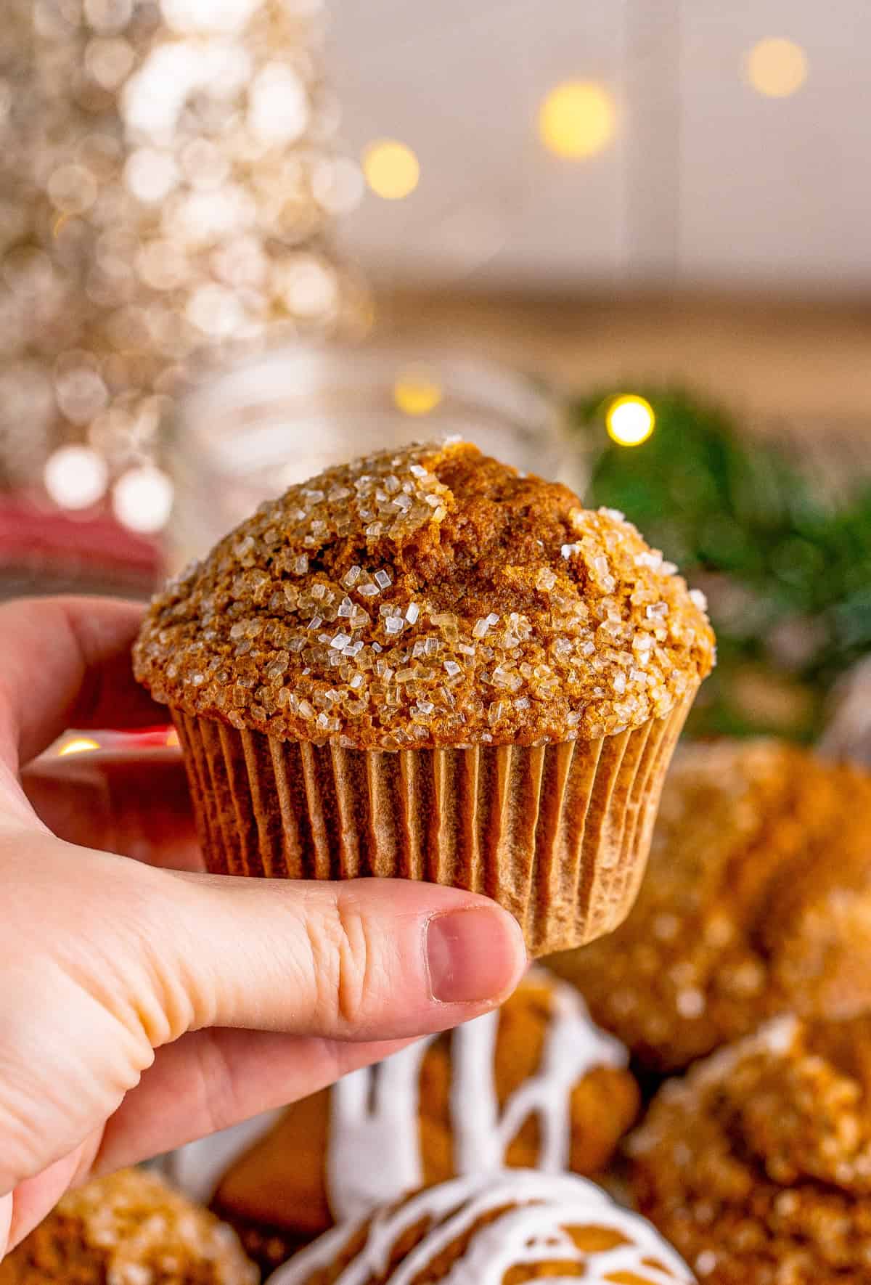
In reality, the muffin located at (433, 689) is 66 millimeters wide.
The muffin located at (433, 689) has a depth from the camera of 233 millimeters.
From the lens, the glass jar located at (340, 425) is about 476 millimeters away.
